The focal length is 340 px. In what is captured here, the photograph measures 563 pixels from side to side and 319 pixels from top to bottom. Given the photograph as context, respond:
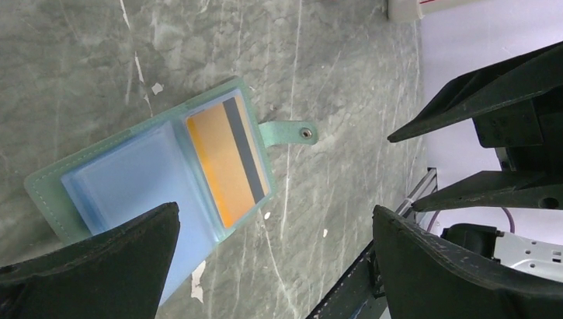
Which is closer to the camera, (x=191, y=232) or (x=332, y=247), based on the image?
(x=191, y=232)

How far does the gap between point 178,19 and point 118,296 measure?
0.181 m

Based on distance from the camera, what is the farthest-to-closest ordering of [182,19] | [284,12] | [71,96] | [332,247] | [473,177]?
[332,247]
[284,12]
[473,177]
[182,19]
[71,96]

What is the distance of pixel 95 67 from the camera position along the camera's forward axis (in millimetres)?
182

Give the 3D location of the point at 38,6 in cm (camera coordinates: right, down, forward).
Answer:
(-11.5, -7.2, 16.1)

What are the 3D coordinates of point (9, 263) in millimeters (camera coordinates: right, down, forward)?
(-125, 48, 153)

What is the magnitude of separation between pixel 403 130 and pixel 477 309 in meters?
0.178

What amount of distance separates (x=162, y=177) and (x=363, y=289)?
1.191 ft

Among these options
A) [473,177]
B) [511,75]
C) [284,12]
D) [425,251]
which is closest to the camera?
[425,251]

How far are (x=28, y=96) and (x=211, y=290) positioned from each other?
16.9cm

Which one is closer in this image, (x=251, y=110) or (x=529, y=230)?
(x=251, y=110)

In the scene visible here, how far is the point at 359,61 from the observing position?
43.1 cm

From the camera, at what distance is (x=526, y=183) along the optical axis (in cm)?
20.9

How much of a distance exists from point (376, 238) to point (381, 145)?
382mm

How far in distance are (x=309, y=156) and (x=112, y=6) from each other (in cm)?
21.6

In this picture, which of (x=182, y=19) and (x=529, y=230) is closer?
(x=182, y=19)

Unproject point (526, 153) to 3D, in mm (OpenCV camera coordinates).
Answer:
(177, -4, 237)

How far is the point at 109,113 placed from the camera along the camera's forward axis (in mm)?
187

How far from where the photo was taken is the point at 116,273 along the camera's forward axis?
0.315 ft

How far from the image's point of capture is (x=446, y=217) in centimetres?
77.0

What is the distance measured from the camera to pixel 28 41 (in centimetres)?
15.8

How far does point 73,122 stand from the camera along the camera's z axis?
0.174 meters

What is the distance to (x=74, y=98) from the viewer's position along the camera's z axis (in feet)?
0.570
